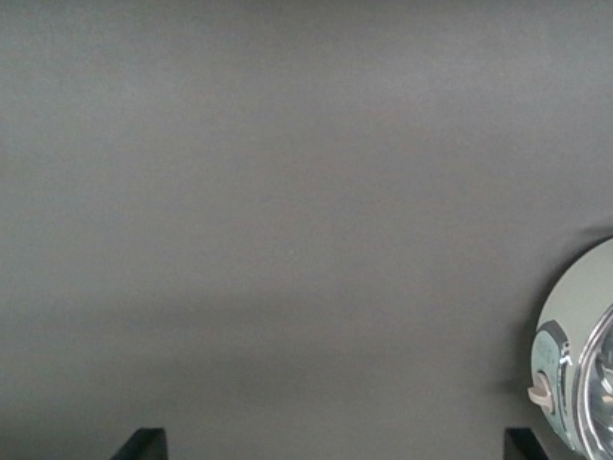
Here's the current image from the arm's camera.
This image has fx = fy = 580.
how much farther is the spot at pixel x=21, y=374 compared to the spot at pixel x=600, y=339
Roughly 19.6 centimetres.
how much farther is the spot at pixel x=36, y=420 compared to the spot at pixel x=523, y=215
Roughly 9.5 centimetres.
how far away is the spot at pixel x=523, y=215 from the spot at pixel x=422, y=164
Roughly 11.7 centimetres.
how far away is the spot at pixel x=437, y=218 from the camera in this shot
Roughly 58.5 centimetres.
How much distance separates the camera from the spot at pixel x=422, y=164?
Roughly 57.7 centimetres.
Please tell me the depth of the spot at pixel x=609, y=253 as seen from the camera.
Roughly 52.3 centimetres.
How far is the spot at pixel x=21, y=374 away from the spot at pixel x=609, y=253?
Roughly 63.7 centimetres.
